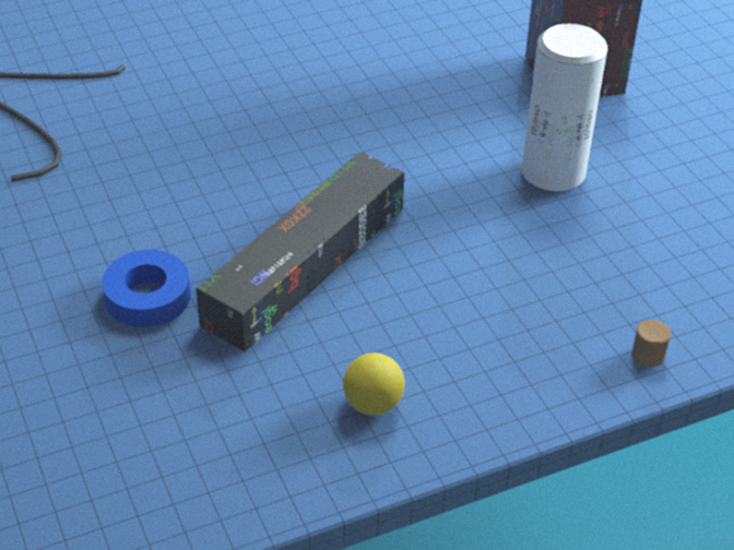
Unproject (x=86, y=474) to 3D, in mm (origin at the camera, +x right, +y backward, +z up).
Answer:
(-187, -880, -133)

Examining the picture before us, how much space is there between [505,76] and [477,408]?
0.406 metres

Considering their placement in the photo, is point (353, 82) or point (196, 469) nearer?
point (196, 469)

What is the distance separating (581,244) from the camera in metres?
1.056

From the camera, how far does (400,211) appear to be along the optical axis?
42.53 inches

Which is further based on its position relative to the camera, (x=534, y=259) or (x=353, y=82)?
(x=353, y=82)

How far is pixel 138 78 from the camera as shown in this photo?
47.73 inches

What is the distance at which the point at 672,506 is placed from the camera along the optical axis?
192.0 centimetres

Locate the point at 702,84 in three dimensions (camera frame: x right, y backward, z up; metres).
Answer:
(0.306, -1.218, 0.174)

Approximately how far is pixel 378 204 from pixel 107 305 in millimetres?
225

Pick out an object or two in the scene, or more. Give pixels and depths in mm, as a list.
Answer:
- box (299, 251): 985 mm
- can (563, 107): 1039 mm
- ball (374, 384): 894 mm

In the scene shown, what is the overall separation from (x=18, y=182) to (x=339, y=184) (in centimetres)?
27.7

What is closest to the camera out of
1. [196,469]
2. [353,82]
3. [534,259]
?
[196,469]

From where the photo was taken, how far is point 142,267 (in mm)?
1004

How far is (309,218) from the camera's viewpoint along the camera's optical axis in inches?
39.84

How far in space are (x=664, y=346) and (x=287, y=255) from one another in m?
0.280

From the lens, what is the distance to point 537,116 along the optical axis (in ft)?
3.471

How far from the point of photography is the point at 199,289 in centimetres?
95.4
